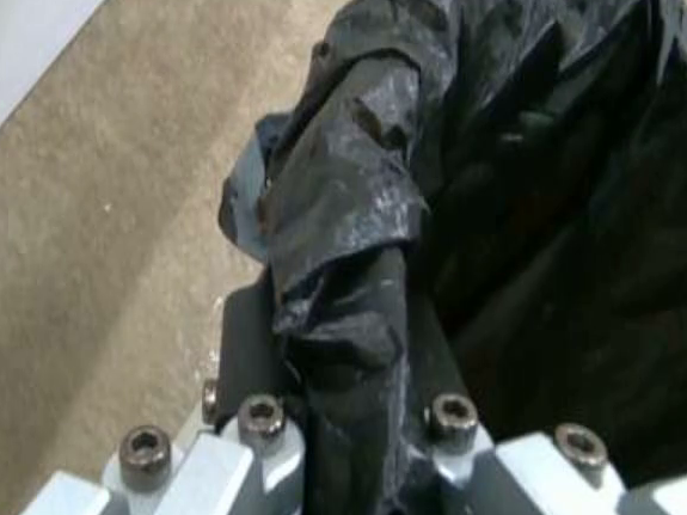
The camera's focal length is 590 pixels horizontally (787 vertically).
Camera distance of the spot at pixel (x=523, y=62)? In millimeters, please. 155 millimeters, roughly.
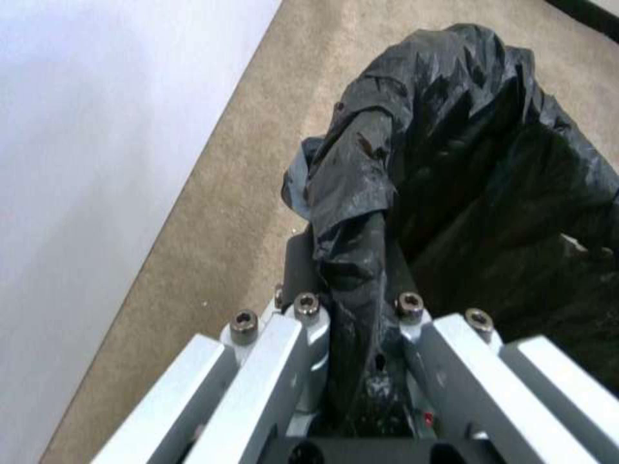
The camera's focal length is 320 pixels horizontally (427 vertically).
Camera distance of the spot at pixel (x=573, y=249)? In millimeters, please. 185 millimeters, roughly.
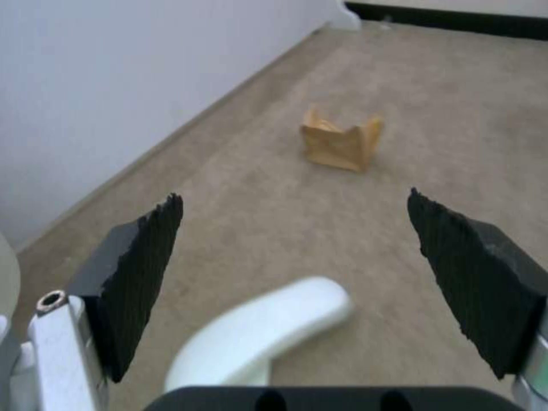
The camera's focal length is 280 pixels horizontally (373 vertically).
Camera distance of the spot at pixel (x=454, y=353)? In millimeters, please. 357 millimeters, roughly.
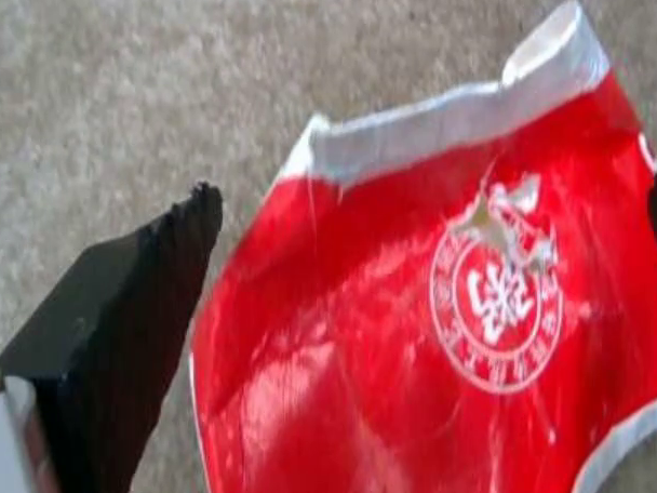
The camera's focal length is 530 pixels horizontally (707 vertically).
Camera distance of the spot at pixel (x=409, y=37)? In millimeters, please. 198 millimeters, roughly.
